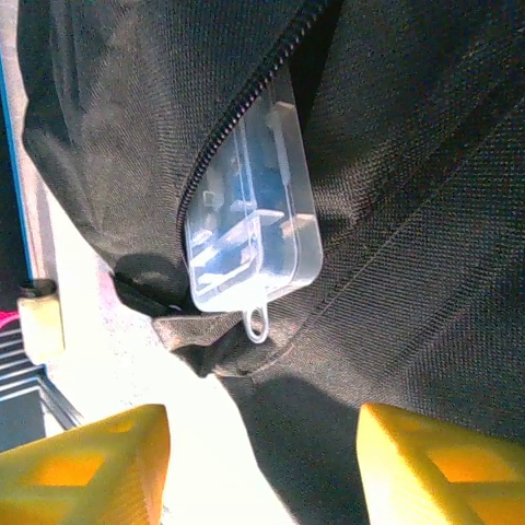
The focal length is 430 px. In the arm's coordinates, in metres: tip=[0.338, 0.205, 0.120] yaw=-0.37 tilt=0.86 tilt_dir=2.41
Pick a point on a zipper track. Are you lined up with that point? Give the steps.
Zipper track: pixel (281, 51)
Where the gripper would land if lowered vertically: (400, 355)
Error right in the image ≈ -0.010 m
Error up in the image ≈ 0.080 m
Image right, in the arm's axes = (cos(yaw), sin(yaw)) = (cos(-0.37), sin(-0.37)) = (0.932, -0.362)
Image up, in the arm's axes = (-sin(yaw), cos(yaw)) = (0.362, 0.932)
Move = error right × image right + error up × image up = -0.010 × (0.932, -0.362) + 0.080 × (0.362, 0.932) = (0.020, 0.078) m
Goal = tip + move = (0.338, 0.205) + (0.020, 0.078) = (0.358, 0.283) m
Length of the move = √(0.020² + 0.078²) = 0.081 m
Lined up (within 0.02 m)? 0.081 ≥ 0.02, so no
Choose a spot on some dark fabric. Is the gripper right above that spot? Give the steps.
Dark fabric: pixel (492, 349)
Where the gripper would land if lowered vertically: (400, 355)
Error right in the image ≈ 0.026 m
Error up in the image ≈ 0.009 m
Image right, in the arm's axes = (cos(yaw), sin(yaw)) = (cos(-0.37), sin(-0.37)) = (0.932, -0.362)
Image up, in the arm's axes = (-sin(yaw), cos(yaw)) = (0.362, 0.932)
Move = error right × image right + error up × image up = 0.026 × (0.932, -0.362) + 0.009 × (0.362, 0.932) = (0.027, -0.001) m
Goal = tip + move = (0.338, 0.205) + (0.027, -0.001) = (0.365, 0.204) m
Length of the move = √(0.027² + (-0.001)²) = 0.027 m
Lined up (within 0.02 m)? 0.027 ≥ 0.02, so no
